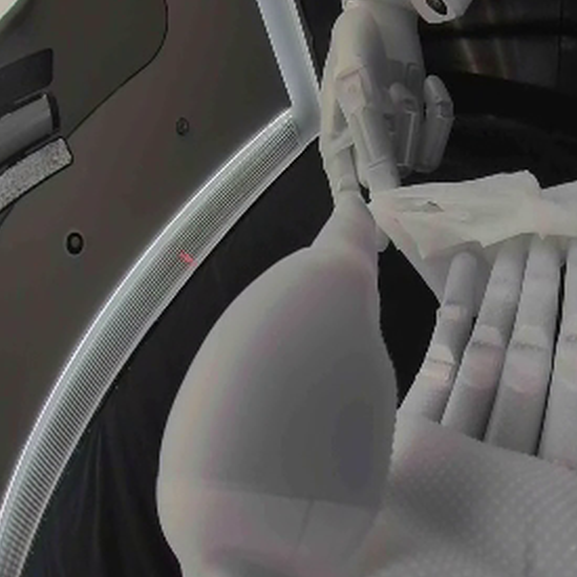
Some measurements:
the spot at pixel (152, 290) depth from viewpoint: 127.3 centimetres.
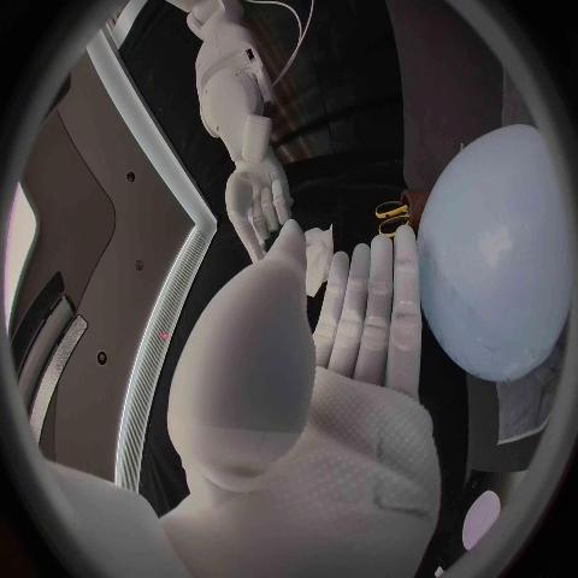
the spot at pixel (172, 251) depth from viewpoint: 111.0 centimetres.
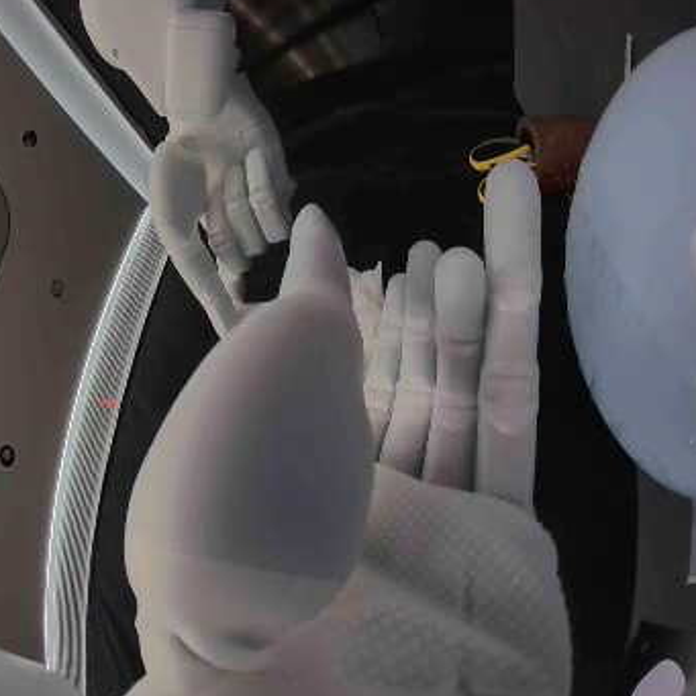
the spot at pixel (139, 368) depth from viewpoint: 102.6 centimetres.
